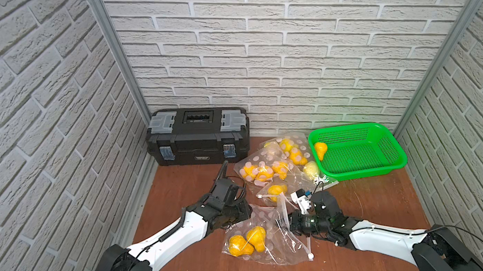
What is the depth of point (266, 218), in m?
0.89
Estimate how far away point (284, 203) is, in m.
0.82
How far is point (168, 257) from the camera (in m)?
0.50
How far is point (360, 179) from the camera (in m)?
1.08
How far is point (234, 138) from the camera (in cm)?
99.0
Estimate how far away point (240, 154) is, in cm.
105.0
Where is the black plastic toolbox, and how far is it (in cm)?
(199, 135), 98.4 cm
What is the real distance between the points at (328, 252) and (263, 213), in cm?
26.9
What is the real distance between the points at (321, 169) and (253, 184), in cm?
27.5
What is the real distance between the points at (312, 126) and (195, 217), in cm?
81.2
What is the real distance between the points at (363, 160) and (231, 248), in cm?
69.8
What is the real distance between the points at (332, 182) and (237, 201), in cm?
43.3
